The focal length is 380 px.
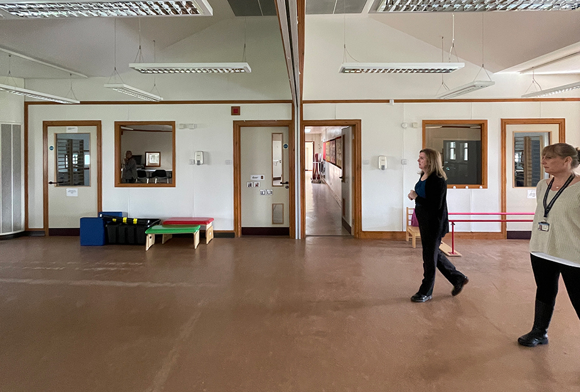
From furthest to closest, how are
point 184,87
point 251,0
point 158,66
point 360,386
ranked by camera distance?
point 184,87 → point 251,0 → point 158,66 → point 360,386

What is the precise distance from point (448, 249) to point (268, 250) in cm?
297

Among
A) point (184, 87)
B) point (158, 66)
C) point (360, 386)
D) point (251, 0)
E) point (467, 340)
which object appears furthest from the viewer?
point (184, 87)

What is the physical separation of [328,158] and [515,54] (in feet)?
31.6

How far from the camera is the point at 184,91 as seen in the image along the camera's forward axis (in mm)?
7414

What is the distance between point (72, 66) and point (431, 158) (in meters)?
6.39

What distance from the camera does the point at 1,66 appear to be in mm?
6457

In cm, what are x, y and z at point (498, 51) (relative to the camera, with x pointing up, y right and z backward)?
(241, 348, -630)

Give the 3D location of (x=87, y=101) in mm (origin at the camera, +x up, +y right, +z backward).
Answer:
(1886, -4035, -7516)

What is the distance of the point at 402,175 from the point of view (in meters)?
7.28

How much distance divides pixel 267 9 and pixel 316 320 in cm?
549

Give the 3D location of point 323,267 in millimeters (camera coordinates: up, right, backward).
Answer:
(-992, 470, -5238)

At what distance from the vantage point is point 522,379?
7.92ft

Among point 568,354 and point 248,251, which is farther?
point 248,251

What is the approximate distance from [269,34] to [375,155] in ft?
10.2

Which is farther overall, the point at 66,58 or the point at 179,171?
the point at 179,171

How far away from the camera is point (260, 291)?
13.9 feet

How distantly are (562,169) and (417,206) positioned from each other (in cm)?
133

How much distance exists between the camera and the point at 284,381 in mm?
2432

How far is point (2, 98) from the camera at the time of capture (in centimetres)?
718

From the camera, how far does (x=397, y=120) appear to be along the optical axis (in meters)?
7.26

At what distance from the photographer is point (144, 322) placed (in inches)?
133

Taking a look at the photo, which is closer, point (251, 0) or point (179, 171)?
point (251, 0)
